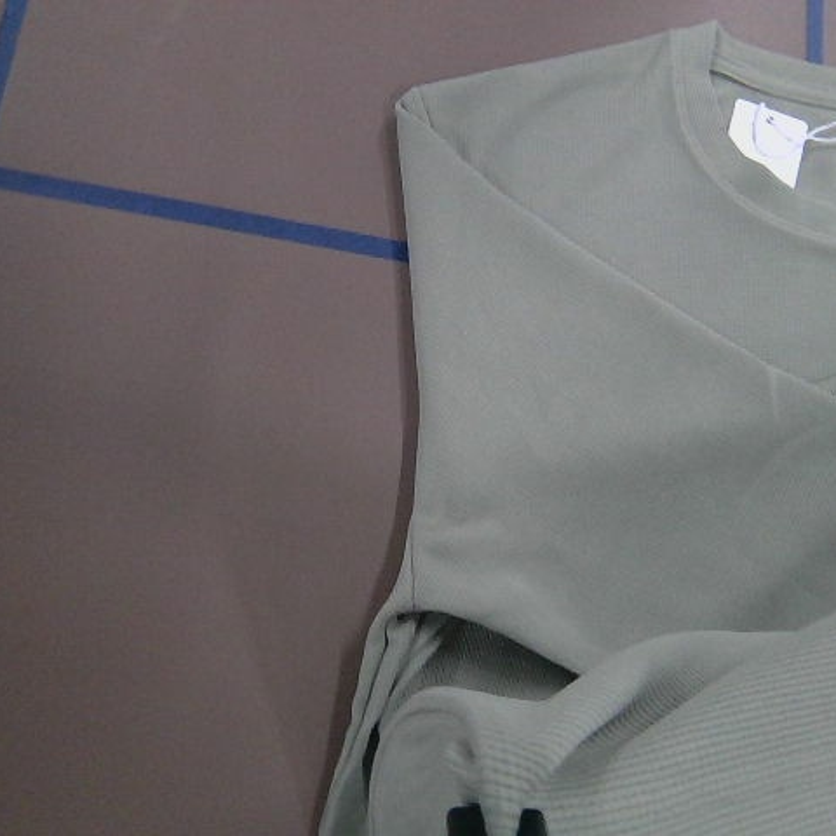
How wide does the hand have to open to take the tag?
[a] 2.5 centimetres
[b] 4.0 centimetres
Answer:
[b] 4.0 centimetres
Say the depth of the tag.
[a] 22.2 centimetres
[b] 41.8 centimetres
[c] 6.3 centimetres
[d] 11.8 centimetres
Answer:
[b] 41.8 centimetres
